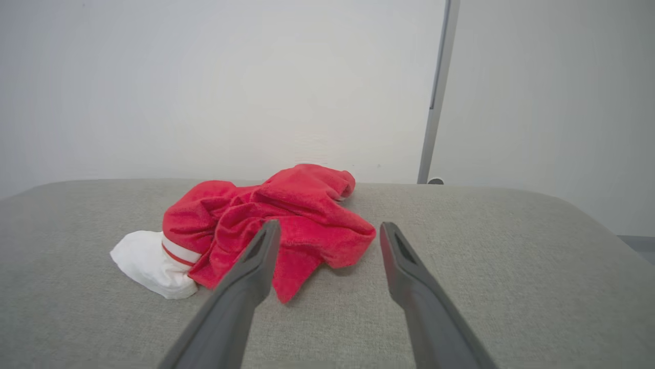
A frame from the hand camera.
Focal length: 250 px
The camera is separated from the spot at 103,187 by 468 millimetres.
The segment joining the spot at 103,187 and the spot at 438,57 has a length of 708 millimetres.
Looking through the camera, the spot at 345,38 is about 517 millimetres away.
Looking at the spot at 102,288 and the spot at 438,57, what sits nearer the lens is the spot at 102,288.
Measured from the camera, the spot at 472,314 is 211 millimetres away.
